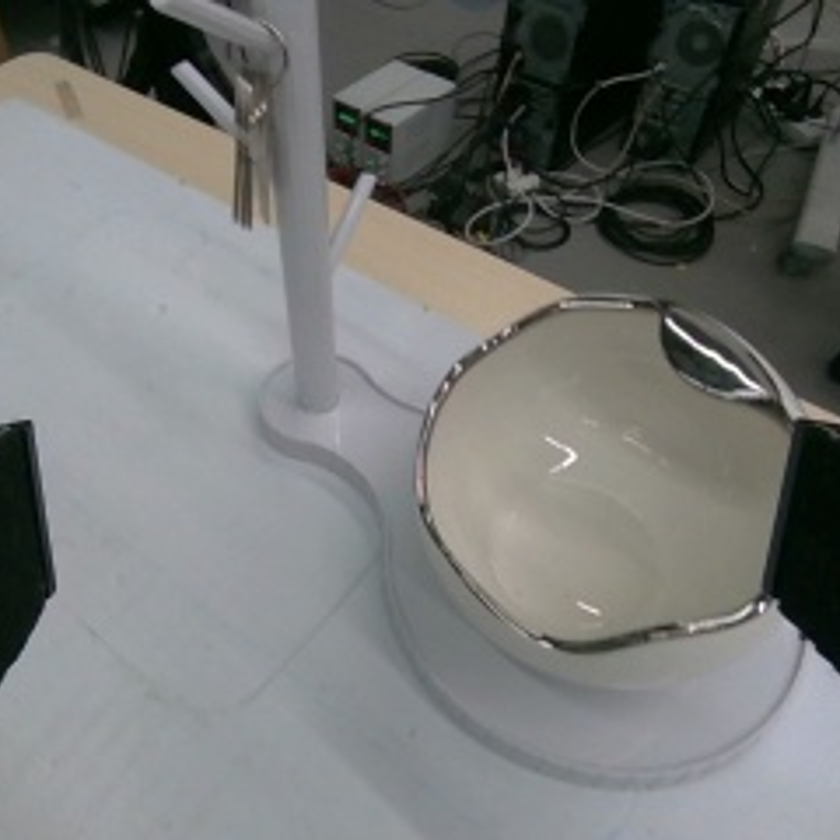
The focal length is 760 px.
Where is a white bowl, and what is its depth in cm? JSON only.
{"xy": [607, 435], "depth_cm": 30.4}
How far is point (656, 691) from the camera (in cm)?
27.6
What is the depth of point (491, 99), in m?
1.565
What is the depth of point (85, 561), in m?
0.333
